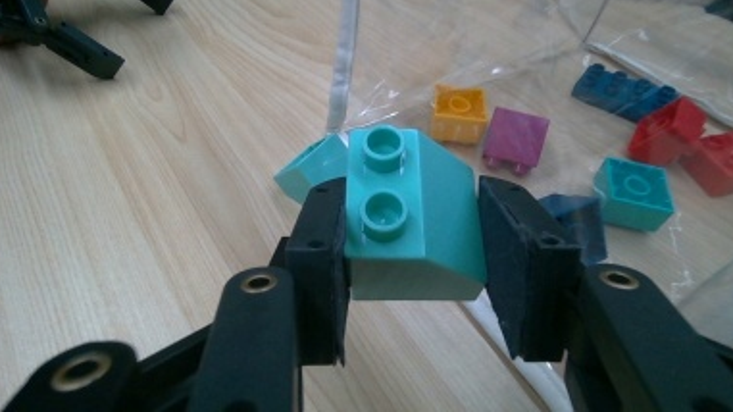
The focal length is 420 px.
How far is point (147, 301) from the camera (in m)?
0.191
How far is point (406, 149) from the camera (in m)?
0.099
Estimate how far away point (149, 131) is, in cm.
26.3
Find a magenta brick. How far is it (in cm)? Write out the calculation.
Location: (518, 129)
Edge pixels: (487, 134), (541, 149)
Size in pixels = sqrt((541 - 487)**2 + (149 - 134)**2) = 56 px
Physical size ~ 3.1 cm
Depth = focal length * physical size / size in pixels = 420 * 3.1 / 56 = 23.2 cm
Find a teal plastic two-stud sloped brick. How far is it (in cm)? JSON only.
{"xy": [412, 247], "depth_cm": 8.6}
